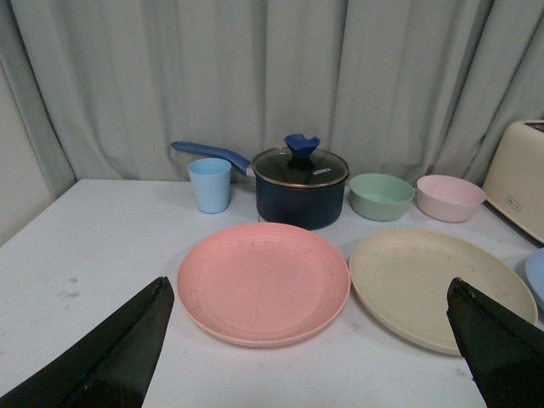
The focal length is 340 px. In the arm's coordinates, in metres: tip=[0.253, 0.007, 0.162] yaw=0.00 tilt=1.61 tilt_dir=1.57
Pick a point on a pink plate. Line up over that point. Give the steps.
Pink plate: at (264, 283)
Spot straight below the gripper: below the image
Offset right in the image ≈ -0.007 m
Offset up in the image ≈ 0.284 m
Image right, in the arm's axes = (cos(yaw), sin(yaw)) = (cos(0.00), sin(0.00)) = (1.000, 0.000)
Image up, in the arm's axes = (-sin(yaw), cos(yaw)) = (0.000, 1.000)
Move = offset right · image right + offset up · image up = -0.007 · (1.000, 0.000) + 0.284 · (0.000, 1.000) = (-0.007, 0.284) m
Target = tip + move = (0.253, 0.007) + (-0.007, 0.284) = (0.246, 0.291) m
Length of the move = √((-0.007)² + 0.284²) = 0.284 m
Already lined up (within 0.02 m)? 0.284 ≥ 0.02, so no
